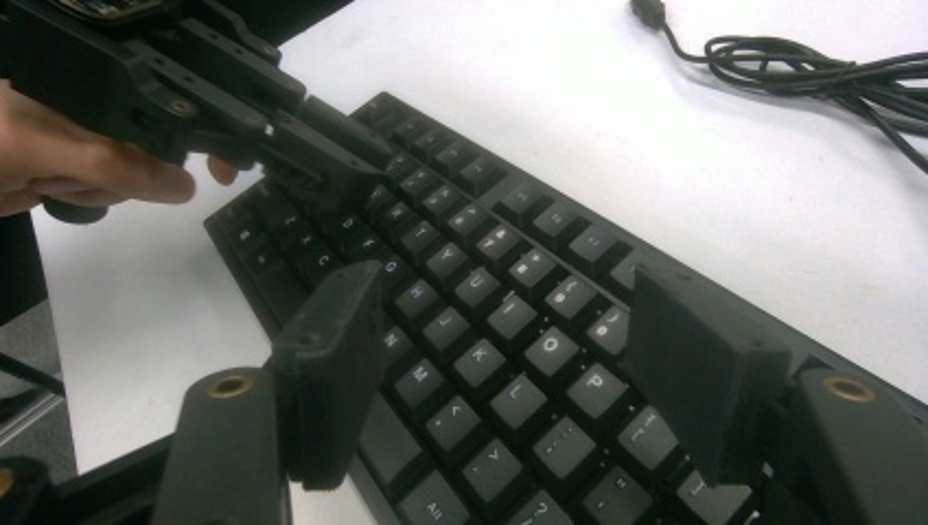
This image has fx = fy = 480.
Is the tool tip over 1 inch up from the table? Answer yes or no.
yes
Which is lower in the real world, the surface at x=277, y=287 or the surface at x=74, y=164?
surface at x=277, y=287
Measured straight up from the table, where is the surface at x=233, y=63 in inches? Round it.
3
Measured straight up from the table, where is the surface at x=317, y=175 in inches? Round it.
2
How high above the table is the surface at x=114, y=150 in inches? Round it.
3
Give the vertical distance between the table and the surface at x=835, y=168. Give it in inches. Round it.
0
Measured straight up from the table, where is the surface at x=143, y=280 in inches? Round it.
0
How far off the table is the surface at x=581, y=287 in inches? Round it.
1
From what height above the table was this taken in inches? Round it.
6
